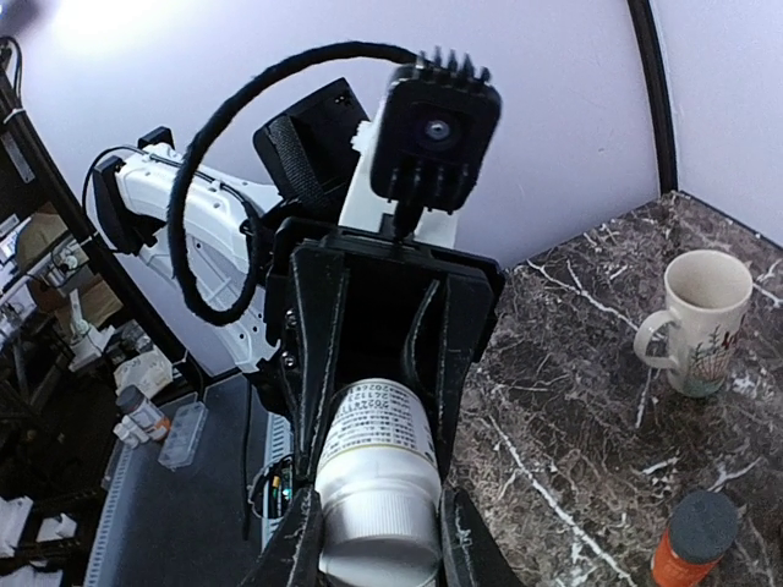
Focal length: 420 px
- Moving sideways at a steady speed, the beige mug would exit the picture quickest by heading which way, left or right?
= right
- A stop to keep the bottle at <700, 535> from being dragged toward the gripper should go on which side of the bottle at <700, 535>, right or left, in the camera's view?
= left
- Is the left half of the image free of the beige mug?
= yes
